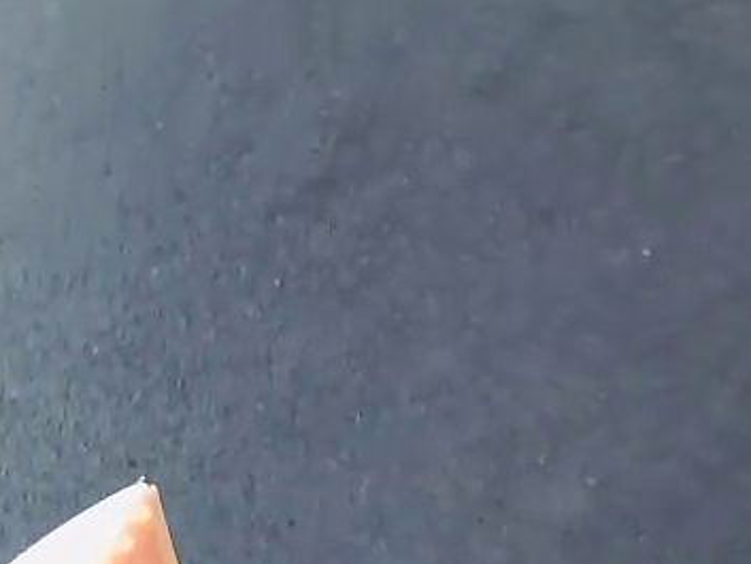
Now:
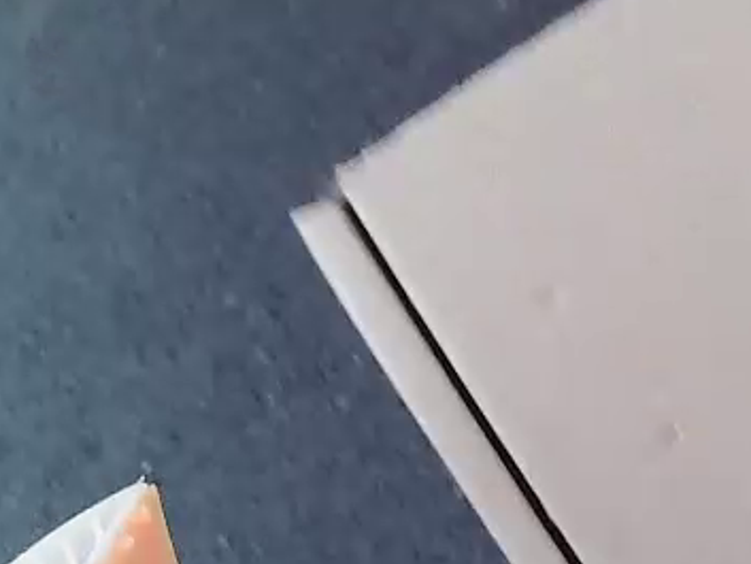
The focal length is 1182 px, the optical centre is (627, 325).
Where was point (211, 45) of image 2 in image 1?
[717, 497]
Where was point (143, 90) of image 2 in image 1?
[635, 525]
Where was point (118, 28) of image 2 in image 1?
[607, 444]
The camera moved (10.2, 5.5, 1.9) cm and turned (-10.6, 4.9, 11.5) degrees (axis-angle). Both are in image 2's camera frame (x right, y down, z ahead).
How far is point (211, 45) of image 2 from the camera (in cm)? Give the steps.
Same point in image 1: (717, 497)
Lens distortion: too large to triangulate
Estimated depth ≈ 26.4 cm
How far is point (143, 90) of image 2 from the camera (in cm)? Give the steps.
Same point in image 1: (635, 525)
Lens distortion: too large to triangulate
Estimated depth ≈ 26.2 cm
